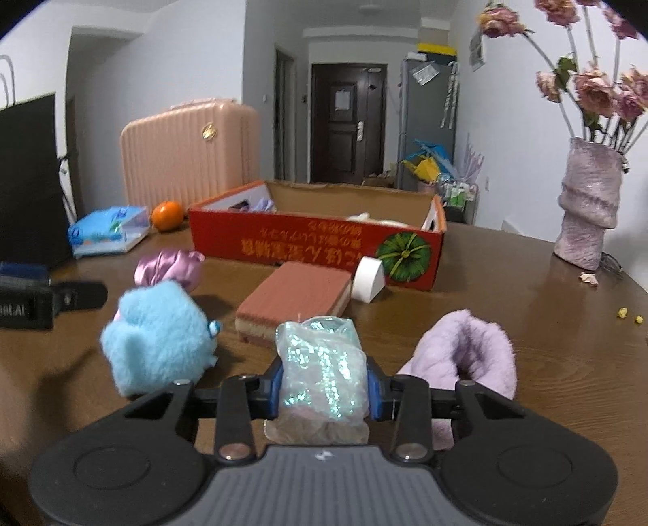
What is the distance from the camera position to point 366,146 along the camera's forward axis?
427.3cm

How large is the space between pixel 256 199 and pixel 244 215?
0.634ft

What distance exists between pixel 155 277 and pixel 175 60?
3.292 meters

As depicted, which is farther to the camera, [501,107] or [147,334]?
[501,107]

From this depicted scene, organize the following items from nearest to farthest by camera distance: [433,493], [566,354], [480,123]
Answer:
[433,493] → [566,354] → [480,123]

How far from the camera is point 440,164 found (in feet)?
7.392

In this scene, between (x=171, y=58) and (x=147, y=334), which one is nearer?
(x=147, y=334)

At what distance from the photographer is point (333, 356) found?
121mm

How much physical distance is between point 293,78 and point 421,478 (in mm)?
4418

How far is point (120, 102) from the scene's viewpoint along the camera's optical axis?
237.0 centimetres

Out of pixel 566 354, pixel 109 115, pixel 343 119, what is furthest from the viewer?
pixel 343 119

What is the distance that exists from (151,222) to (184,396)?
53.3 cm

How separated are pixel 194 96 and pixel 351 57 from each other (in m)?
2.622

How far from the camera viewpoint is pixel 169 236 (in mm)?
482

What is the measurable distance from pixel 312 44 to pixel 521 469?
5158 mm

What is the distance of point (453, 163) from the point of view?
2.548 meters

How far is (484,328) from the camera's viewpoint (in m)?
0.184

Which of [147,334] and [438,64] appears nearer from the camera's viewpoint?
[147,334]

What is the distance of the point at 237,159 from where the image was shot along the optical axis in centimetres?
51.4

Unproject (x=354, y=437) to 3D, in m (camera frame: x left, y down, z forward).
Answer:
(-0.011, 0.057, 0.109)

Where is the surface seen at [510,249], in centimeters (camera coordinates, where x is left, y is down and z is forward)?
(-33.2, -7.6, 46.3)

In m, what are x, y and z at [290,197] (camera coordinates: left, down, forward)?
(0.066, -0.179, 0.552)

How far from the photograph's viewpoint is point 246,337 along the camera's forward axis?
23.6cm
